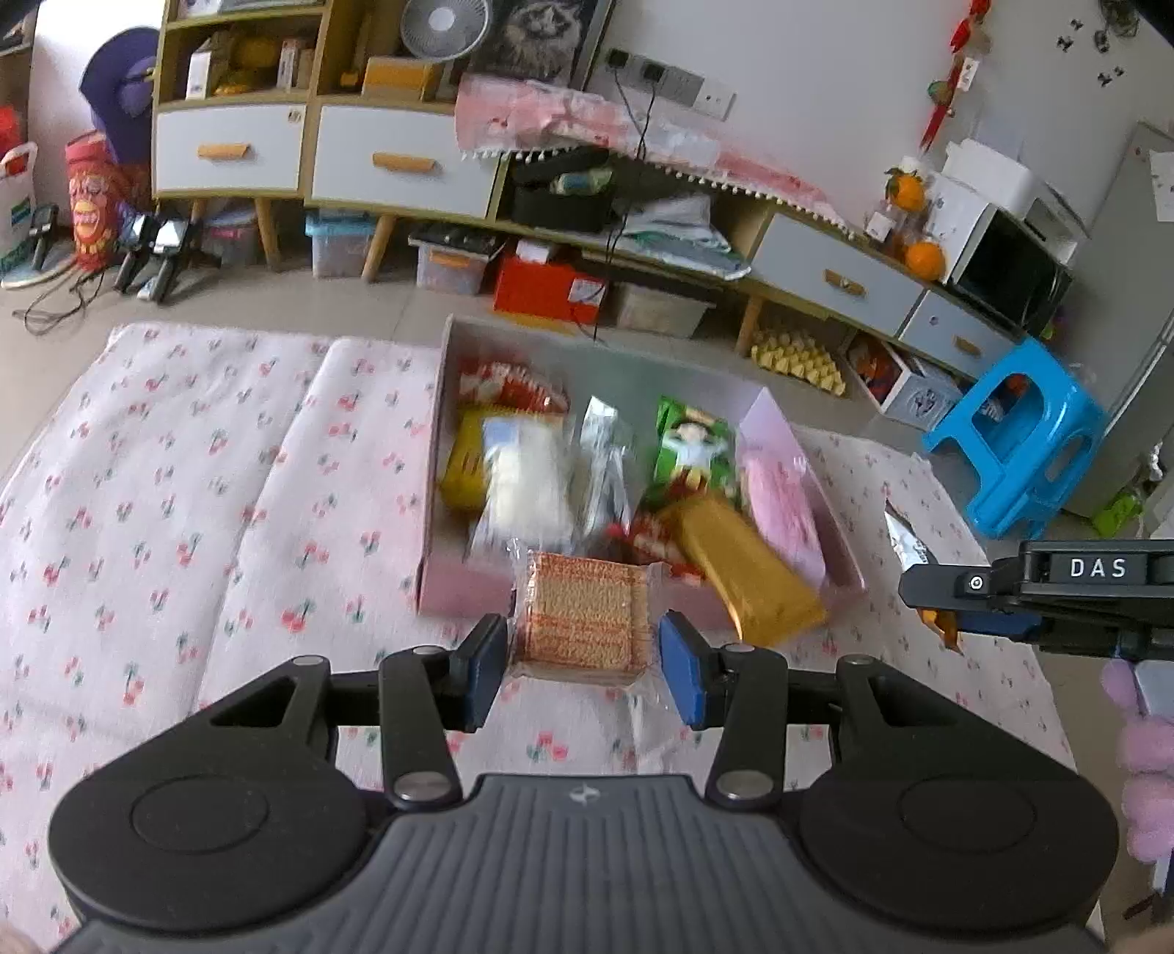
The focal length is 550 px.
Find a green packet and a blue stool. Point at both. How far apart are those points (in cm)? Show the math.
Green packet: at (695, 459), depth ≈ 31.3 cm
Blue stool: at (1029, 459), depth ≈ 98.0 cm
Gap across the image ≈ 100.6 cm
Depth gap = 98.0 − 31.3 = 66.7 cm
Distance = √(gap across the image² + depth gap²) = √(100.6² + 66.7²) = 120.7 cm
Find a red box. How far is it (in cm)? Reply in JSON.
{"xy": [544, 289], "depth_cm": 106.2}
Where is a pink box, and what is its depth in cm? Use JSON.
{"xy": [625, 379], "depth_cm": 38.9}
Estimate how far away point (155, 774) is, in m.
0.05
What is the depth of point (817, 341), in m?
1.40
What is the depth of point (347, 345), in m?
0.36
